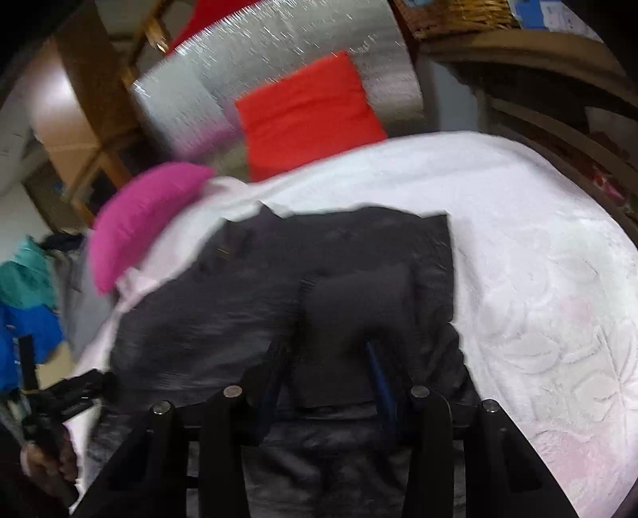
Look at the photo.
<question>How far is pixel (341, 332) from where the picture was taken in cm?</question>
<answer>15.6</answer>
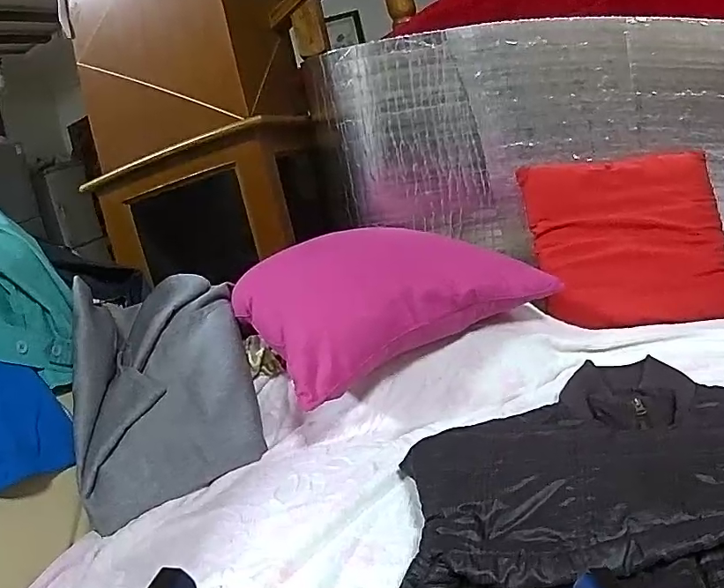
<question>How far is pixel (558, 532) from where the picture was taken in cm?</question>
<answer>37.1</answer>
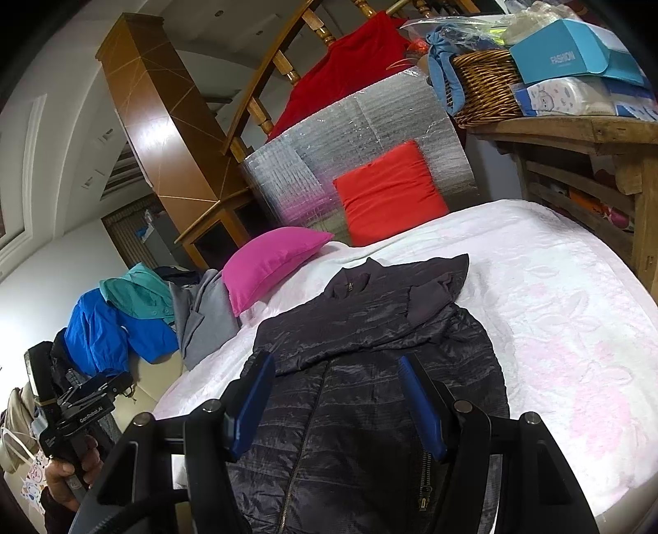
<question>How far is pixel (408, 299) from where the picture was taken in cm?</question>
<answer>42.2</answer>
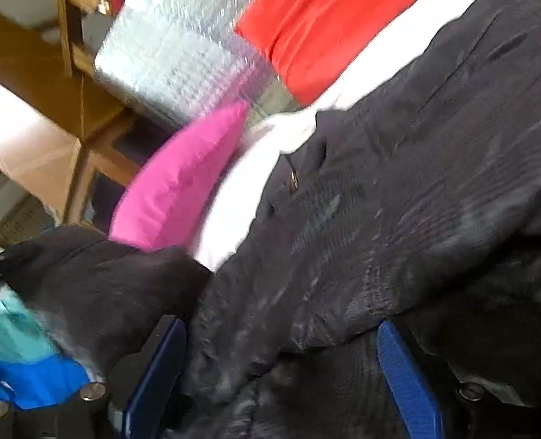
<question>How far is pixel (102, 205) from where the picture was taken in cm?</question>
<answer>108.8</answer>
